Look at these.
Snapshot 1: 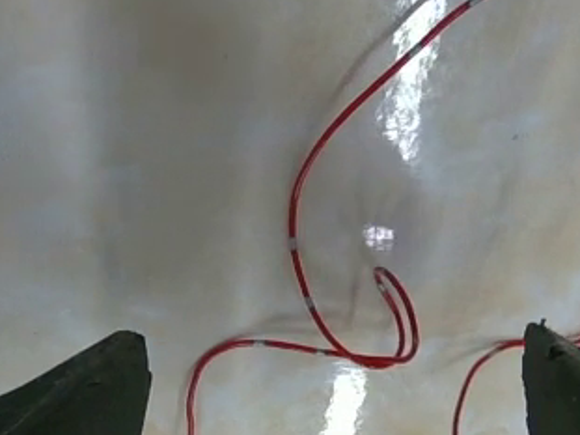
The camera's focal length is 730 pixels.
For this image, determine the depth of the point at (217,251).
About 157 mm.
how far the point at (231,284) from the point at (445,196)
About 51 mm.
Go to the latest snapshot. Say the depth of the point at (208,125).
About 145 mm.
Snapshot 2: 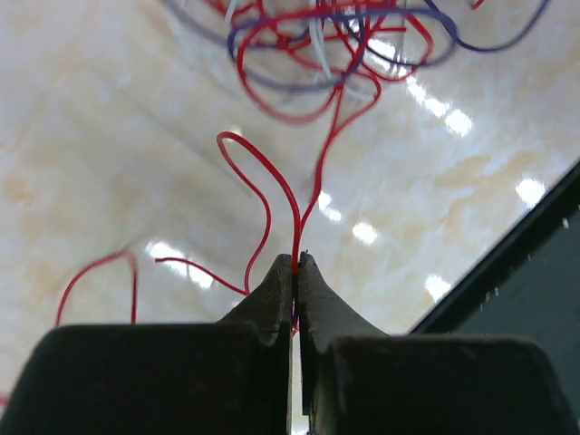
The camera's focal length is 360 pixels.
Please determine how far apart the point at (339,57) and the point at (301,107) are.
About 27 mm.
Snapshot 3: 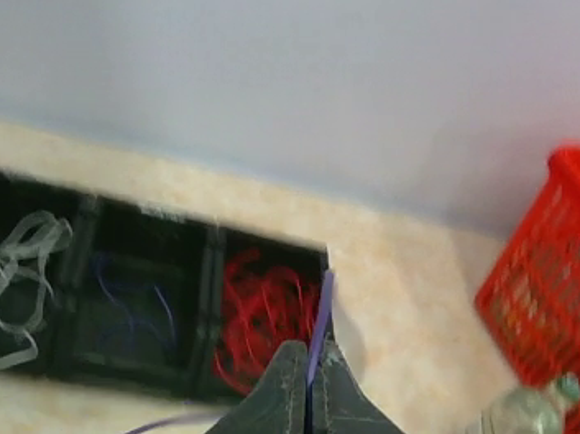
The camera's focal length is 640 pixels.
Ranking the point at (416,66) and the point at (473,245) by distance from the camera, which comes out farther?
The point at (473,245).
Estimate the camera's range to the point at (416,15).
About 722 mm.
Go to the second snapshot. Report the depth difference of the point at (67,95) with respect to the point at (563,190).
About -31 mm.
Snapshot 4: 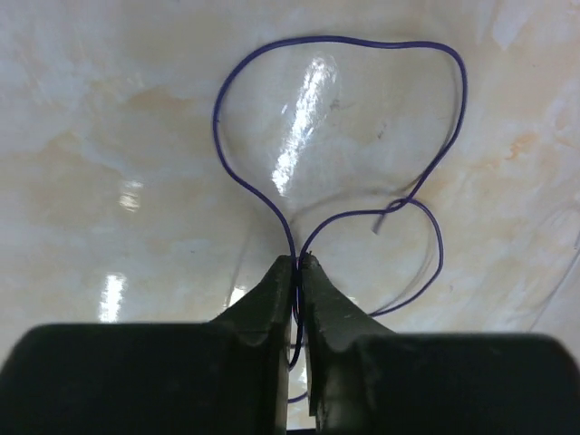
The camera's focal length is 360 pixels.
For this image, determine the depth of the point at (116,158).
About 116 mm.
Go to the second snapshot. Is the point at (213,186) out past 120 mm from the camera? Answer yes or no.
Yes.
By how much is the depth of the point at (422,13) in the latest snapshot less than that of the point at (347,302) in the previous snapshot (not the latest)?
627 mm.
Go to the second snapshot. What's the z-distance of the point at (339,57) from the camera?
About 153 mm.
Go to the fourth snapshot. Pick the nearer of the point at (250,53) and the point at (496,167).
The point at (250,53).
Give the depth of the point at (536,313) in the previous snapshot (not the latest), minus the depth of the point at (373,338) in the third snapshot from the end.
683 mm.
